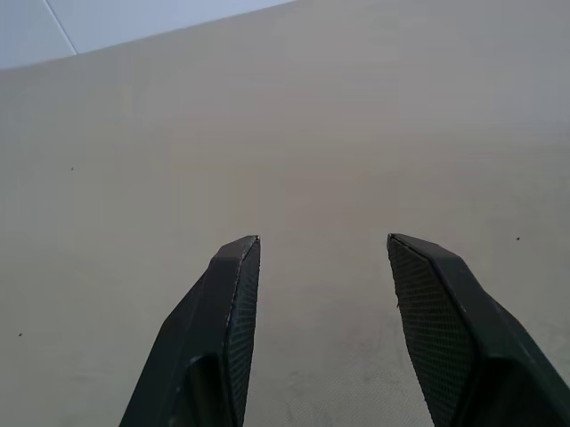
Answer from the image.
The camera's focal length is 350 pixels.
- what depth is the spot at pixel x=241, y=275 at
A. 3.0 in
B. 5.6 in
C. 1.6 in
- A
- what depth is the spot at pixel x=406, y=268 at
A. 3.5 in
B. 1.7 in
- A
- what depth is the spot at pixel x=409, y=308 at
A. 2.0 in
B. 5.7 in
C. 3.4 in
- C
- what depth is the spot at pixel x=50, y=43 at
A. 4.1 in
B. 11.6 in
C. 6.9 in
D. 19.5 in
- D
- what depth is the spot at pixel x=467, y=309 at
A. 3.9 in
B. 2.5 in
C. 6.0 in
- B
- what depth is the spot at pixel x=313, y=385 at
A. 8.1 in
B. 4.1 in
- B
